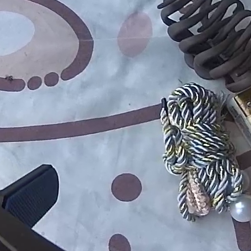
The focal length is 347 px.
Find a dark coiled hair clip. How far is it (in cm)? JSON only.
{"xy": [223, 27], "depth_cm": 25.5}
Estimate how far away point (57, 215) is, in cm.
22.6
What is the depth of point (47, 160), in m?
0.241
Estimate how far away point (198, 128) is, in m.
0.228
